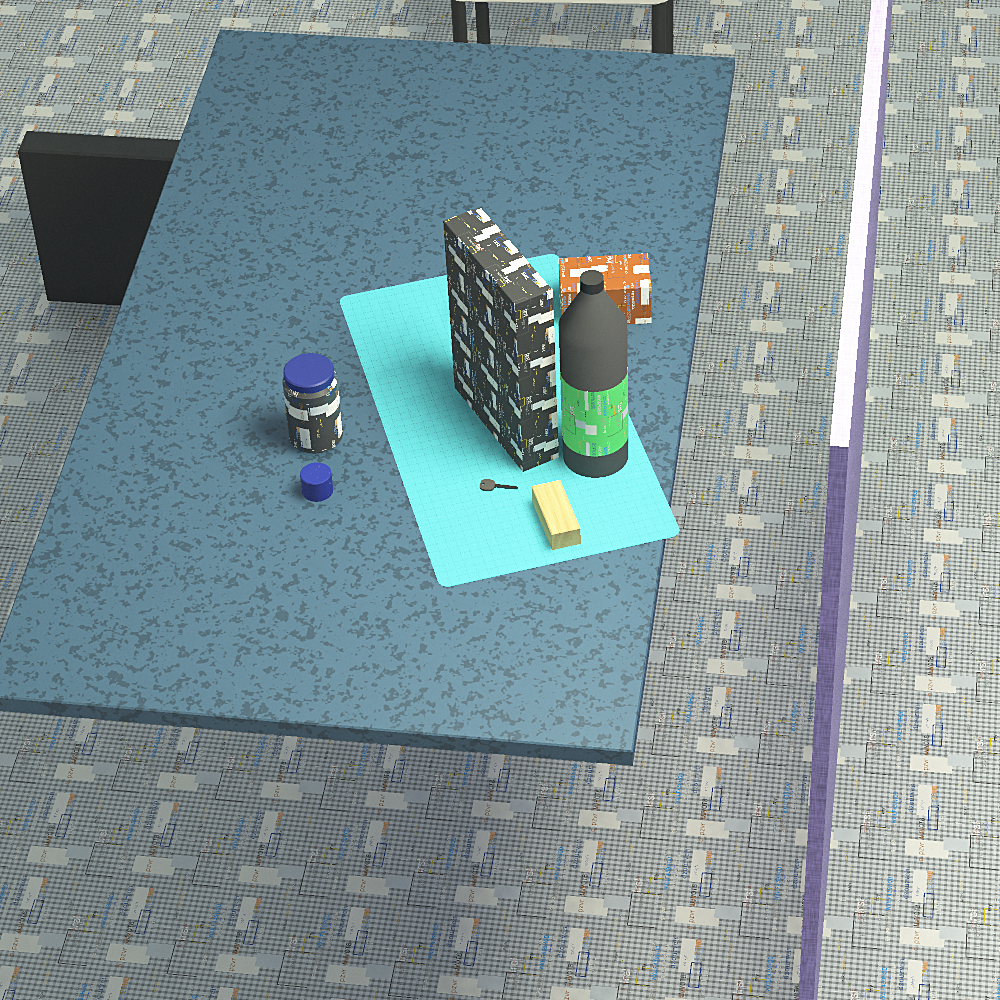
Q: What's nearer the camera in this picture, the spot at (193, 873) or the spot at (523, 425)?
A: spot at (523, 425)
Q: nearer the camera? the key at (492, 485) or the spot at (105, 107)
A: key at (492, 485)
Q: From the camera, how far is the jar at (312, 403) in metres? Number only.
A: 3.81
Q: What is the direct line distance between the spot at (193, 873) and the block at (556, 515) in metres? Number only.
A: 1.14
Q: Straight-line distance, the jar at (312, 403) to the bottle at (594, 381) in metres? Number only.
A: 0.38
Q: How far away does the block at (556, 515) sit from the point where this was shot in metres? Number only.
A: 3.73
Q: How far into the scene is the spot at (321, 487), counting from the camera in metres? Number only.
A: 3.80
